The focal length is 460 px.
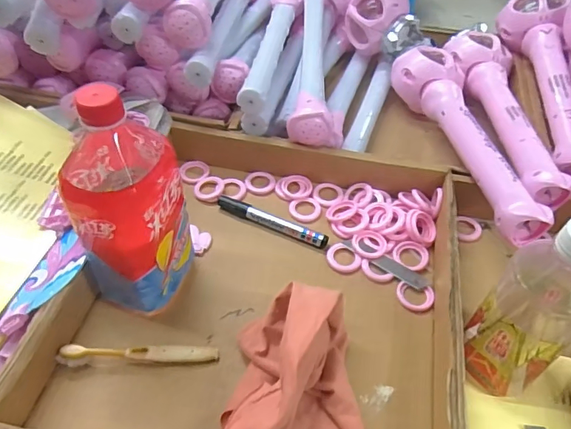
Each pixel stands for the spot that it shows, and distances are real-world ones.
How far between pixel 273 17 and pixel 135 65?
0.695ft

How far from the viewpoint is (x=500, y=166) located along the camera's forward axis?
0.487 metres

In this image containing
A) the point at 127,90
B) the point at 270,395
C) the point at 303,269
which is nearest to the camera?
the point at 270,395

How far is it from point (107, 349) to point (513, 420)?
0.357 m

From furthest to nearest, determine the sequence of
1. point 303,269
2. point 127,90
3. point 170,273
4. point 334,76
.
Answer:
point 334,76
point 127,90
point 303,269
point 170,273

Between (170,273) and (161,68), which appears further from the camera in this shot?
(161,68)

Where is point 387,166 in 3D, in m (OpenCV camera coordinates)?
(0.121, -0.056, 0.550)

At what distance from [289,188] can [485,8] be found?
2.125 feet

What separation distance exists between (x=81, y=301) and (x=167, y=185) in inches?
6.09

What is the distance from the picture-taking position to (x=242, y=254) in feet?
1.672

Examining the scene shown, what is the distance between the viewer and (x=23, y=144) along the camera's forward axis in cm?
53.4

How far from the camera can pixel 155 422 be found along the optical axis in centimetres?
38.7

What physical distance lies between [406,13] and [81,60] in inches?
17.33

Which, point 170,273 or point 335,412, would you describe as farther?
point 170,273

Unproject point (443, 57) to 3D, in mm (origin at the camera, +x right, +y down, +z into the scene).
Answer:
(219, -217, 644)

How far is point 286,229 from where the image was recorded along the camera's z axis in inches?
20.38

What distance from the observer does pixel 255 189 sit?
0.565 m

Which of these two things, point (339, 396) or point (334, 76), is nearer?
point (339, 396)

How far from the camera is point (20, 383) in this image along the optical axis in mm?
371

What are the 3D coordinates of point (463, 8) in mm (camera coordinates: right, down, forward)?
(355, -410, 925)

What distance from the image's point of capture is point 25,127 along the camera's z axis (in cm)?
55.2

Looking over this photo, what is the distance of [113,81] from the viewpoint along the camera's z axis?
589 millimetres

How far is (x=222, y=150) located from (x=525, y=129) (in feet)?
1.176
